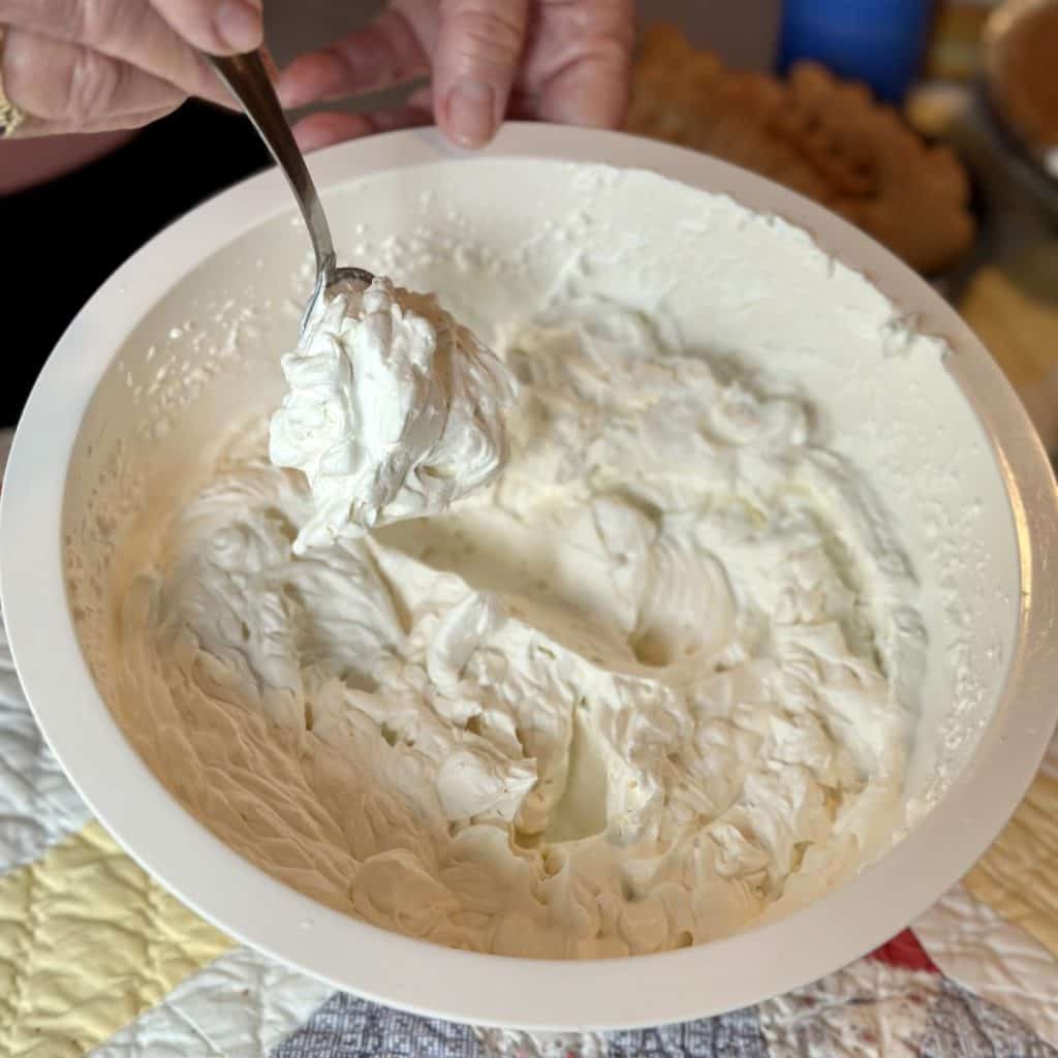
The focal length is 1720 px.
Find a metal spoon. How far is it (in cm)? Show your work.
Pixel: (290, 164)
Edge pixels: (237, 56), (341, 284)
Apparent size = sqrt((341 - 237)**2 + (284 - 56)**2) = 251 px
Actual size ~ 5.6 cm
Depth = focal length * actual size / apparent size = 1720 * 5.6 / 251 = 38.4 cm
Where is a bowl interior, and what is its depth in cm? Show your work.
Pixel: (486, 285)
Edge pixels: (34, 427), (1019, 516)
Apparent size = sqrt((1019 - 34)**2 + (516 - 427)**2) = 989 px
Actual size ~ 24.7 cm
Depth = focal length * actual size / apparent size = 1720 * 24.7 / 989 = 43.0 cm
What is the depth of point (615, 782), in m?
0.40
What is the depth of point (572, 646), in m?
0.42
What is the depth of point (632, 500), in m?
0.46
